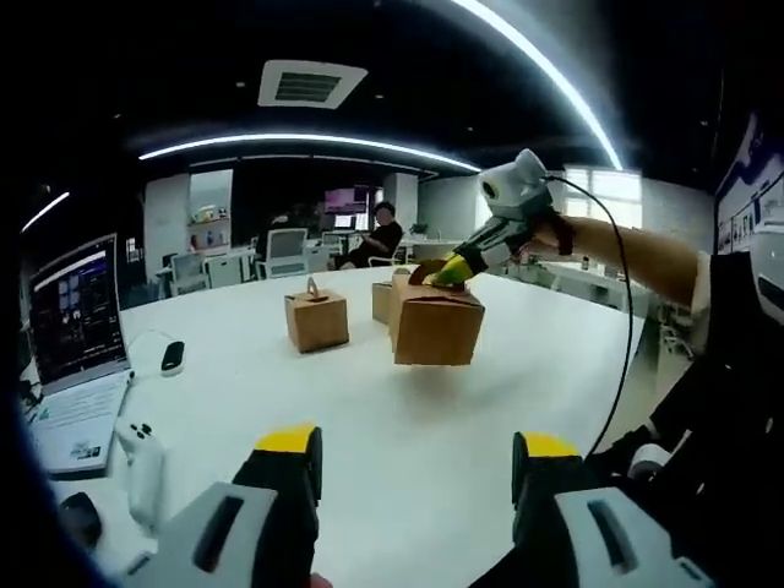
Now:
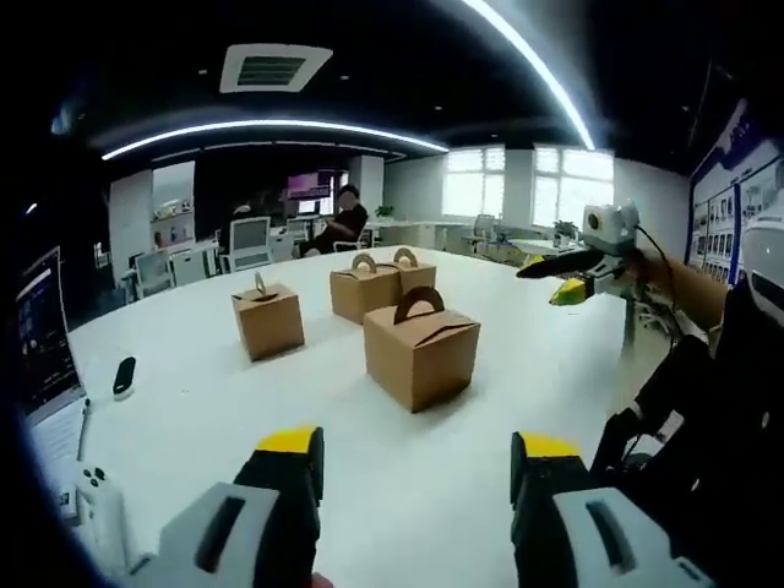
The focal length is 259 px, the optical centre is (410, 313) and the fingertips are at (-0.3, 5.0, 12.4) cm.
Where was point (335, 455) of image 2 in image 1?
[362, 445]
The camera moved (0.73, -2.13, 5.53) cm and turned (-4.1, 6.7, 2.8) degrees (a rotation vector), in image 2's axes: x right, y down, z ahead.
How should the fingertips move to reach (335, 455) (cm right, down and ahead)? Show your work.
In image 1: (362, 445)
Lens distortion: too large to triangulate
Depth by eye ≈ 20.3 cm
Right of the camera ≈ -6.9 cm
Down from the camera ≈ 12.9 cm
From the fingertips = (right, down, depth) - fingertips = (-6.9, 12.9, 20.3) - (-0.3, 5.0, 12.4) = (-6.6, 7.9, 7.9) cm
Between the fingers? no
